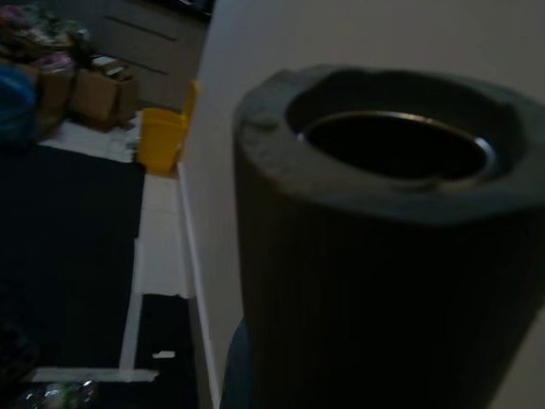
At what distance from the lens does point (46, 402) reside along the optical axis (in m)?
0.700

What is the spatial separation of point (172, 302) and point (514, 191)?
106.6 cm

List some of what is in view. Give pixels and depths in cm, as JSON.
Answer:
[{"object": "broom handle", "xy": [385, 250], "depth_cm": 8.0}]

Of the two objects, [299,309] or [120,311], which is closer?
[299,309]

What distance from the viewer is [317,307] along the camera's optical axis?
0.084 metres

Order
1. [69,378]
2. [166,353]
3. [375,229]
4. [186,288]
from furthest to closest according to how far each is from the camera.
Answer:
[186,288]
[166,353]
[69,378]
[375,229]

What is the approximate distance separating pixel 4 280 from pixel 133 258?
0.330 meters

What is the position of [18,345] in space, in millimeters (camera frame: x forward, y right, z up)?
(780, -511, -285)

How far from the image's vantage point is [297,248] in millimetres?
81

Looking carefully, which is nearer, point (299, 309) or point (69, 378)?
point (299, 309)

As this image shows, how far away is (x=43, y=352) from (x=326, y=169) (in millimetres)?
933

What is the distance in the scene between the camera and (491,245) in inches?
3.55

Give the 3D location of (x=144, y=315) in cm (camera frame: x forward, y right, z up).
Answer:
(99.6, -32.8, -28.6)

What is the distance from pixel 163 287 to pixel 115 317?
17.7cm

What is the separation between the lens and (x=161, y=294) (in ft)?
3.547

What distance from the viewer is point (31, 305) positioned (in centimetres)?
91.0

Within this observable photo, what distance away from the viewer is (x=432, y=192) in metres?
0.093

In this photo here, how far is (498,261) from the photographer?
93 mm
